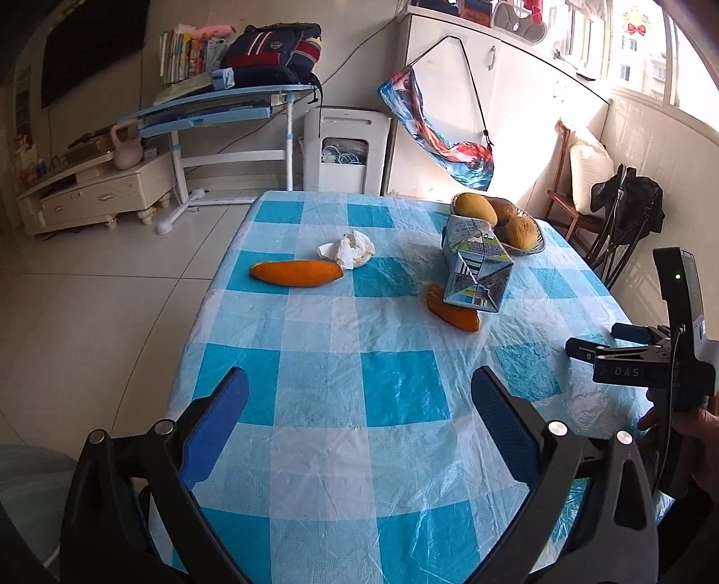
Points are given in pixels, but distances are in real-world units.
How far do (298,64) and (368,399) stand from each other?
1000 mm

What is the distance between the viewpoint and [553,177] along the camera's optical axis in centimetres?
111.8

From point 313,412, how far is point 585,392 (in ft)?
0.742

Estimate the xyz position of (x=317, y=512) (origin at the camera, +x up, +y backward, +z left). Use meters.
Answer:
(-0.114, -0.108, 0.021)

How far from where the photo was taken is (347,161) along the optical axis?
3.688 ft

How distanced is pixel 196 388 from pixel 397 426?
13.0 cm

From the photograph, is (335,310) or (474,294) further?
(335,310)

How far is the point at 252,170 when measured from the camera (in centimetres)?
130.2

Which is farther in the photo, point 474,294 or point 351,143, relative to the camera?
point 351,143

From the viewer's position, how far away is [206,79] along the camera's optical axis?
715 millimetres

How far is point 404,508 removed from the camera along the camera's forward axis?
0.114 m

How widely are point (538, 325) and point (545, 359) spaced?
4.1cm

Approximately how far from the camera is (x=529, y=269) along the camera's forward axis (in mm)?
297

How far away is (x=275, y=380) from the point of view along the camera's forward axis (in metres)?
0.166

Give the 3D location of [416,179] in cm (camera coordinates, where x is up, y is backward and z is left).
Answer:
(51.7, -118.4, -26.3)

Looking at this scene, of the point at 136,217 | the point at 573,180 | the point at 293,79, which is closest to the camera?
the point at 293,79

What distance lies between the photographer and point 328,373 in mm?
176

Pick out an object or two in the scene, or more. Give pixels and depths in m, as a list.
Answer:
- crumpled white tissue [349, 250]: 0.250 m
- blue-checked tablecloth [342, 359]: 0.185 m
- milk carton [476, 270]: 0.182 m
- long orange peel [297, 273]: 0.223 m
